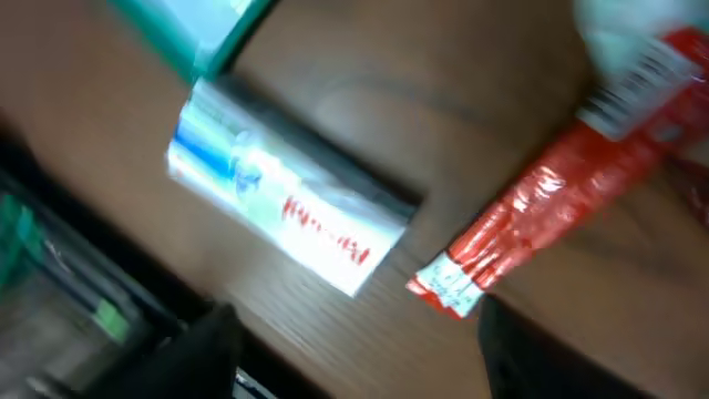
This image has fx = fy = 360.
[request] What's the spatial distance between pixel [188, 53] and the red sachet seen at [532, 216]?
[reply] ~18 centimetres
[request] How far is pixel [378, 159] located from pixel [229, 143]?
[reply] ~8 centimetres
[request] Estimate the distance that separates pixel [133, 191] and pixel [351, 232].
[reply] ~16 centimetres
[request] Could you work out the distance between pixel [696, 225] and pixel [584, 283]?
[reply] ~5 centimetres
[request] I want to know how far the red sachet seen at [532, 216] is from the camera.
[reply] ~15 centimetres
